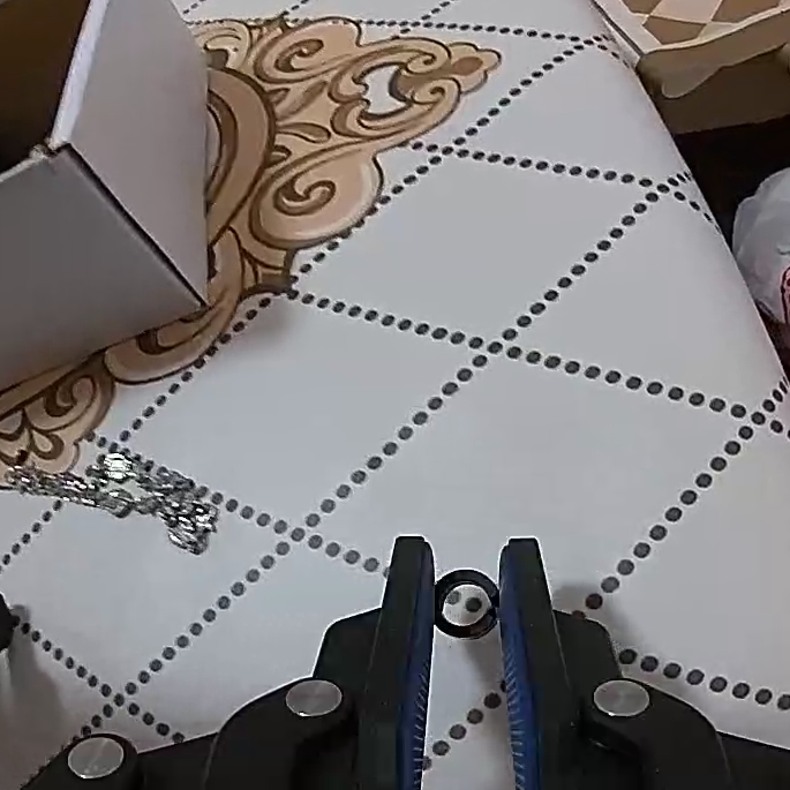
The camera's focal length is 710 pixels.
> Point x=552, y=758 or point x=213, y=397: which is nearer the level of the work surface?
point x=213, y=397
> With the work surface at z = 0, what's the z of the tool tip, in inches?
0.7
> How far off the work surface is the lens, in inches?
5.8
